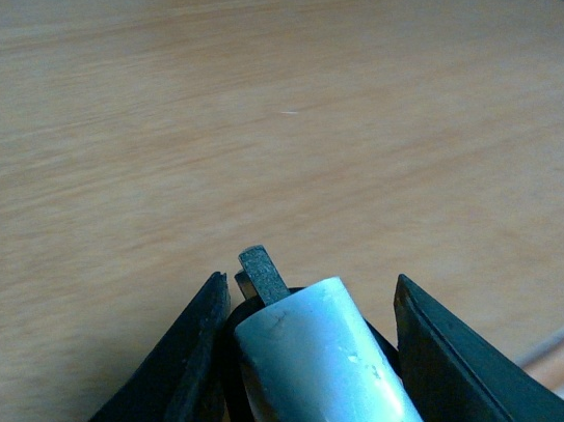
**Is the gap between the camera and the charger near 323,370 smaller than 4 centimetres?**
no

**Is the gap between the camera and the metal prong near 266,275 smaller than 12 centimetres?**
yes

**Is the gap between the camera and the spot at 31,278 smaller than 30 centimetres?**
yes

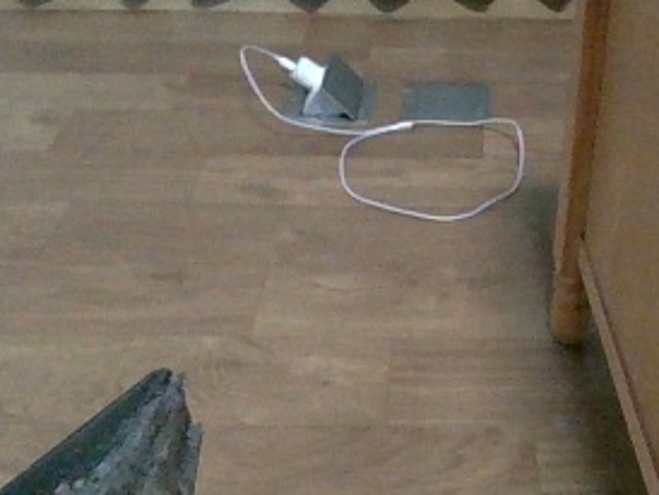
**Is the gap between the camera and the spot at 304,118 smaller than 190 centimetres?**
yes

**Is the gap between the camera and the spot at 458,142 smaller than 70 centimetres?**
no

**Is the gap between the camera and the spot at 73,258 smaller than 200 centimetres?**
yes

